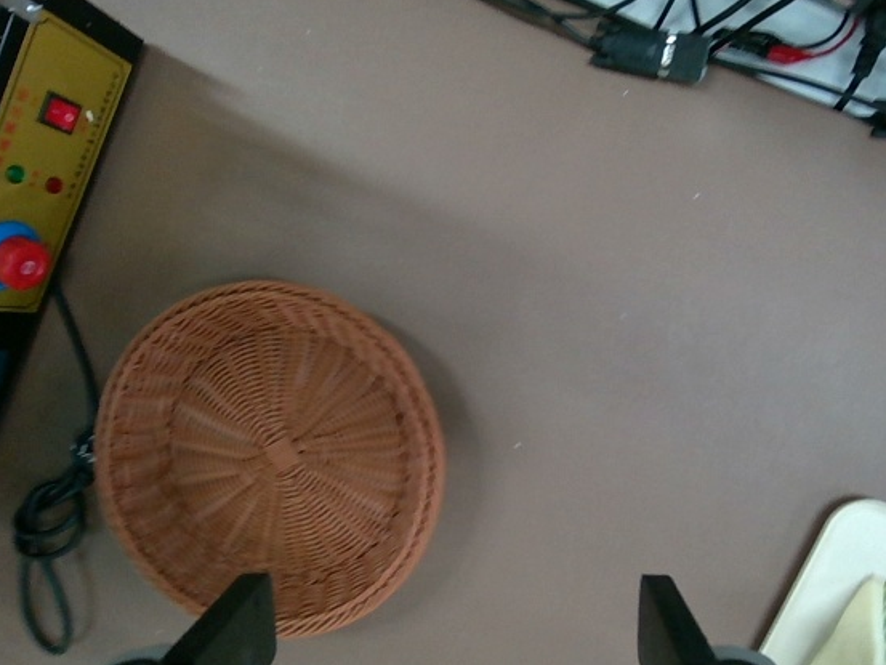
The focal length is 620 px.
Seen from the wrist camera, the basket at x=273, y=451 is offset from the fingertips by one hundred eighty-eight millimetres to the left.
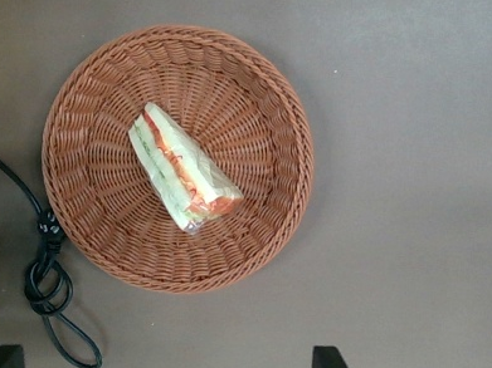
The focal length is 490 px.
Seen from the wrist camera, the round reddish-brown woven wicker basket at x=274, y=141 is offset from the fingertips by eighty-nine millimetres to the right.
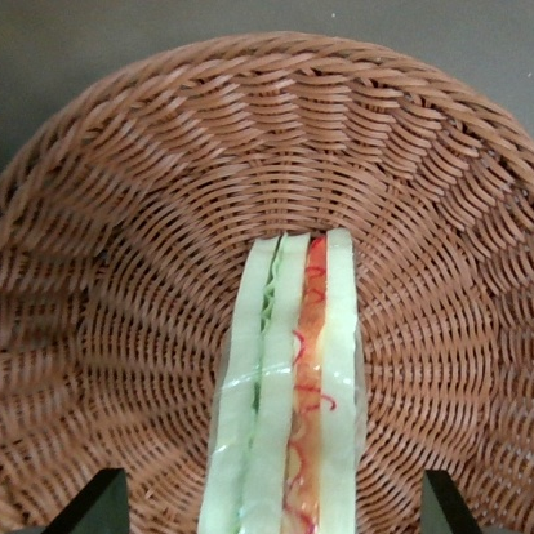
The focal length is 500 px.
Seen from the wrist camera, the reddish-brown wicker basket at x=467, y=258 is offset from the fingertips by eighty-nine millimetres to the right.
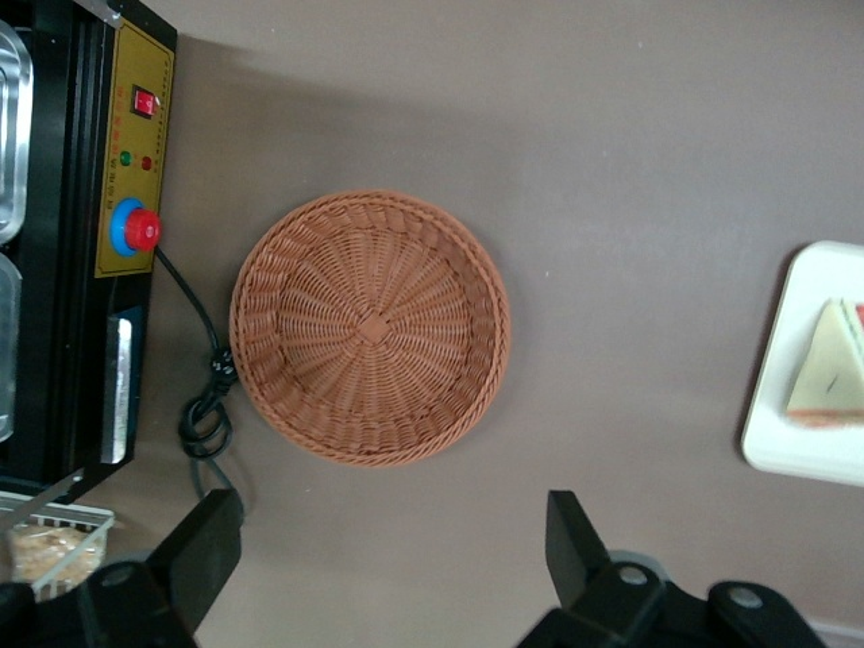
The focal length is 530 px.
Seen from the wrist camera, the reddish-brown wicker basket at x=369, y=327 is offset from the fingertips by fifty-nine millimetres to the left.
